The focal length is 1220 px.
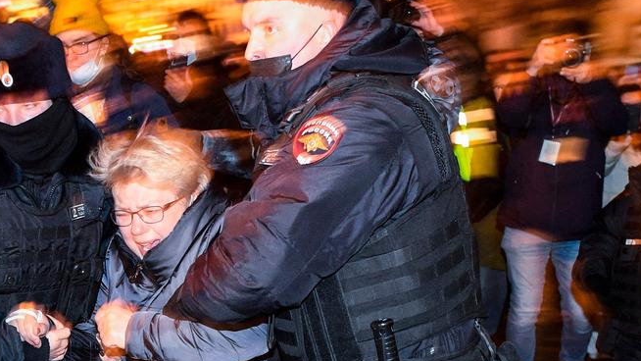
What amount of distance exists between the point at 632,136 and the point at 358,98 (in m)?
4.79

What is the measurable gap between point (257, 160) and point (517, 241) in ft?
12.0

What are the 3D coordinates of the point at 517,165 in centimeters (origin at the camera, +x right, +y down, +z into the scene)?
(103, -8, 634)

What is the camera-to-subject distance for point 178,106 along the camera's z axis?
6.63 m

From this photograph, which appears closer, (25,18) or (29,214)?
(29,214)

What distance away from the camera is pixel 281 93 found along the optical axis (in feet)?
8.79

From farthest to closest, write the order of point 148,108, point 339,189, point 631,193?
point 148,108, point 631,193, point 339,189

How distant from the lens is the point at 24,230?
3204mm

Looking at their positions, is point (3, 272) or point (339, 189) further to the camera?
point (3, 272)

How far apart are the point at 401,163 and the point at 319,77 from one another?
277mm

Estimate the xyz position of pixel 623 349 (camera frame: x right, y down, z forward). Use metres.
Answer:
(1.12, 0.62, 4.42)

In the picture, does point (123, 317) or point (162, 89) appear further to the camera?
point (162, 89)

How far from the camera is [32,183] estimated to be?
324 cm

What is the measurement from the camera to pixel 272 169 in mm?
2519

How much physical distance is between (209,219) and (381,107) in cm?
74

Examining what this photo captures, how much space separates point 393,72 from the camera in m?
2.63

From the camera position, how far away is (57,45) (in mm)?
3320

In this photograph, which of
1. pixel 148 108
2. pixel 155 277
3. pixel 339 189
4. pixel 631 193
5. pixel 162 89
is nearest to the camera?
pixel 339 189

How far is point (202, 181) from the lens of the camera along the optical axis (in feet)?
10.2

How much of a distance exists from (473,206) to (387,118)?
3.75 metres

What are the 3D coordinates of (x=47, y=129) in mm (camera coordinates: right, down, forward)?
(-700, -129, 3212)

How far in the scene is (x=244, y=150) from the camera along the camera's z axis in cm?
481

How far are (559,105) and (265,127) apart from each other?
12.2 feet
